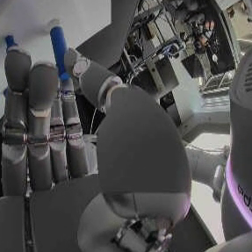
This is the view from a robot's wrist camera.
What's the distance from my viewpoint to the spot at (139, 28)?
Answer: 113.1 cm
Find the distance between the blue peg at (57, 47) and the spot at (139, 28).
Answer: 131.4 cm
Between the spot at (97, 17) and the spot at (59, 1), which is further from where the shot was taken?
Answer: The spot at (97, 17)
